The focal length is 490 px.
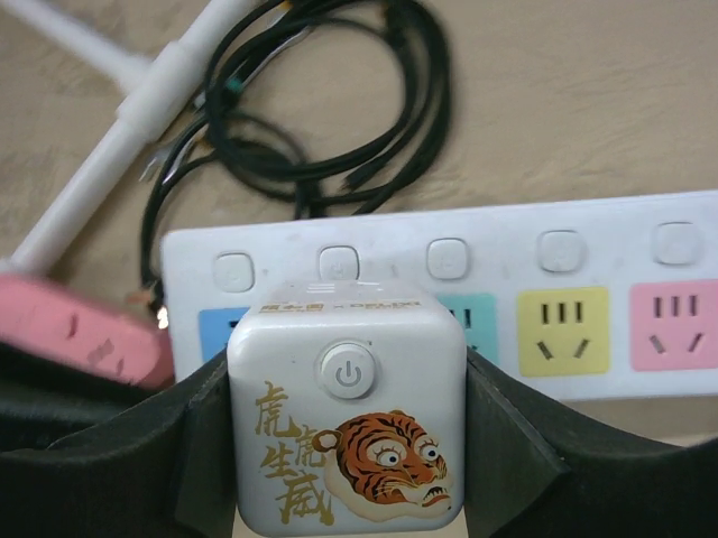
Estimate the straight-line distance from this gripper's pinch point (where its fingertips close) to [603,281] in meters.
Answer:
0.095

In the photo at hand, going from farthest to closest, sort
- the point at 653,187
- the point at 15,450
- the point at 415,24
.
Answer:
the point at 415,24 > the point at 653,187 > the point at 15,450

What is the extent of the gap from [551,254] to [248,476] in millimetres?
124

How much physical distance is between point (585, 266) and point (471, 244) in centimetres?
4.1

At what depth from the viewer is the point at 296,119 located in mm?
333

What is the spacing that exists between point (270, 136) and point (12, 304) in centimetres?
19.3

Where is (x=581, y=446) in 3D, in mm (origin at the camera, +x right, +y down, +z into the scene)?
(34, 27, 73)

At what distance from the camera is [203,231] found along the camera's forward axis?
0.186 m

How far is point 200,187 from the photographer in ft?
1.112

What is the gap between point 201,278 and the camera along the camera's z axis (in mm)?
186

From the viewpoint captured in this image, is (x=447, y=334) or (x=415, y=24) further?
(x=415, y=24)

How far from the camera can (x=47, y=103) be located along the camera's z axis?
0.419 m

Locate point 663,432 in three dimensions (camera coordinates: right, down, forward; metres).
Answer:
(0.137, 0.074, 0.217)

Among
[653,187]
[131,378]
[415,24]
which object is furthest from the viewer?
[415,24]

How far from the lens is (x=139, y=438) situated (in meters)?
0.078

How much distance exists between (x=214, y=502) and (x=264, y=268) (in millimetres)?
91

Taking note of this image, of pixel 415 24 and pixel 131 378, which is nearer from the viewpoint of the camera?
pixel 131 378

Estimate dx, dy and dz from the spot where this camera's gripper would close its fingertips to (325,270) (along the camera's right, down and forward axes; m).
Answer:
(-0.010, -0.028, 0.033)

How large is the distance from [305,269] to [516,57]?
0.687 feet

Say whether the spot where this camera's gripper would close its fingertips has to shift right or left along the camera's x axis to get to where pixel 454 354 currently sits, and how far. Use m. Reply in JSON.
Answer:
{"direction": "right", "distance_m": 0.025}

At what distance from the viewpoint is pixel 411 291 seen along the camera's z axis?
140mm

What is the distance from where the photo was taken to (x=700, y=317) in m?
0.170

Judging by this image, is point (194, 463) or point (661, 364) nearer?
point (194, 463)

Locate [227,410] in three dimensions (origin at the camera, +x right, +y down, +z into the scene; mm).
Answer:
(-32, 35, 119)

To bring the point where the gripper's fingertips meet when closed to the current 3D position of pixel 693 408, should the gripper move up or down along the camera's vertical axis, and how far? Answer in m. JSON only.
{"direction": "down", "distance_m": 0.034}

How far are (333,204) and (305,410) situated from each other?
200 millimetres

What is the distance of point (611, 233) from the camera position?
17.2 centimetres
